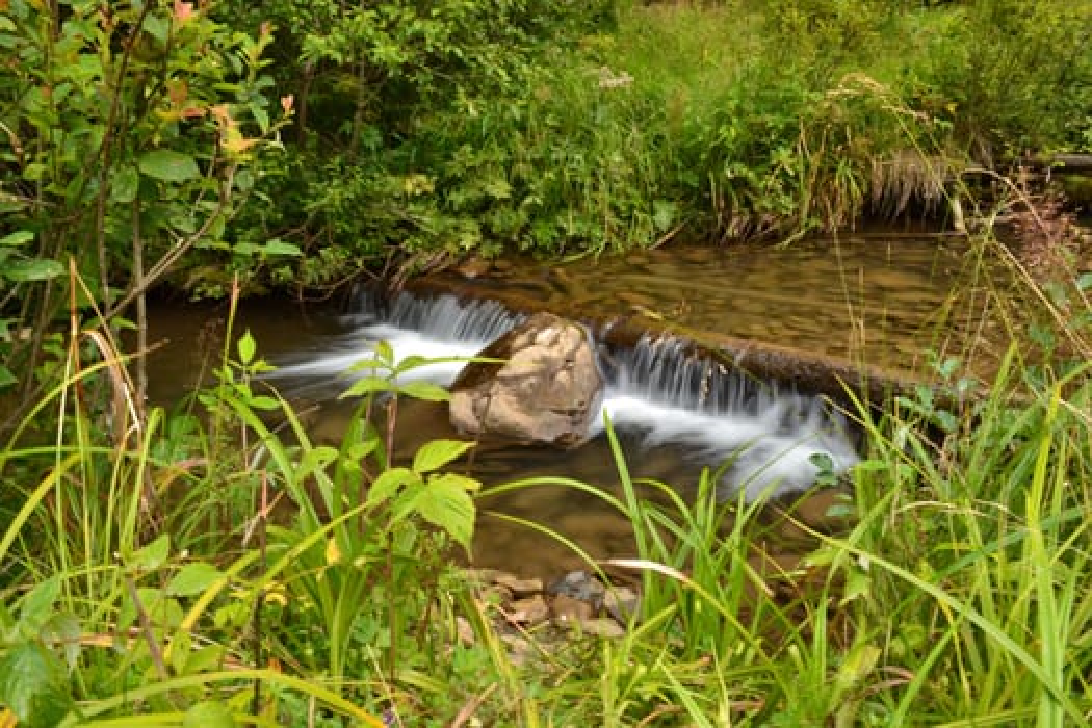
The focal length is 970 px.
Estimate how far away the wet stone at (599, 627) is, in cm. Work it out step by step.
Edges: (579, 627), (624, 629)
Real size: about 15.1 cm
Size in the image = sqrt((624 - 579)^2 + (629 - 627)^2) = 45 px
Distance from the camera = focal length * real size / size in the image = 970 * 15.1 / 45 = 325.5 cm
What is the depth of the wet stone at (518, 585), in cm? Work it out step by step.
Edges: (493, 581), (544, 589)
Real size: about 19.6 cm
Size in the image = sqrt((544 - 493)^2 + (589 - 581)^2) = 52 px
Distance from the camera = focal length * real size / size in the image = 970 * 19.6 / 52 = 365.6 cm
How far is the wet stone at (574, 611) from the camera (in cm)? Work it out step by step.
Edges: (550, 609), (593, 609)
Real size: about 15.3 cm
Size in the image = 593 - 550 = 43 px
Distance from the camera = focal length * real size / size in the image = 970 * 15.3 / 43 = 345.1 cm
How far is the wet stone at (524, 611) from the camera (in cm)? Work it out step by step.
Edges: (505, 617), (548, 605)
Real size: about 15.5 cm
Size in the image = sqrt((548 - 505)^2 + (617 - 605)^2) = 45 px
Distance from the camera = focal length * real size / size in the image = 970 * 15.5 / 45 = 334.1 cm
